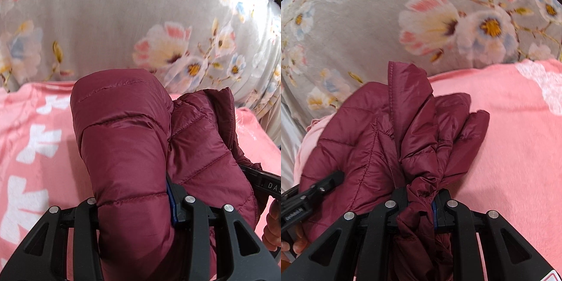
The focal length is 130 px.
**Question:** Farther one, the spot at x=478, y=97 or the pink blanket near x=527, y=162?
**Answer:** The spot at x=478, y=97 is further.

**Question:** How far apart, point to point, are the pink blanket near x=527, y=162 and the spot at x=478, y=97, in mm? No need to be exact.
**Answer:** Straight line: 173 mm.

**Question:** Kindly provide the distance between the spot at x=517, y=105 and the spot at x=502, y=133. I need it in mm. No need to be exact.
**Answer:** roughly 84 mm

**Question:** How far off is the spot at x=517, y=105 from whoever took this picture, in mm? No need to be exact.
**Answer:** About 208 mm from the camera.

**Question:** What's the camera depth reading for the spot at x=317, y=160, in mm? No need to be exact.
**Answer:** The spot at x=317, y=160 sits about 141 mm away.

